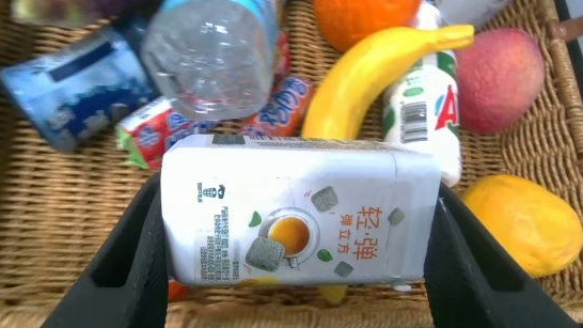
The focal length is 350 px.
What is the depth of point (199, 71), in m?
0.174
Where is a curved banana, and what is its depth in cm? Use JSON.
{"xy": [355, 75], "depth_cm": 22.2}
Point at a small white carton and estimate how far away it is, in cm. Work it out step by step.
Pixel: (296, 214)
Opposite edges: (161, 210), (434, 210)
Size in the image = 434 - 161 = 273 px
True size ≈ 7.6 cm
Distance = focal length * true size / size in the image = 350 * 7.6 / 273 = 9.7 cm
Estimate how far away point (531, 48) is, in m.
0.243
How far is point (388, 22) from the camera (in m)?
0.231
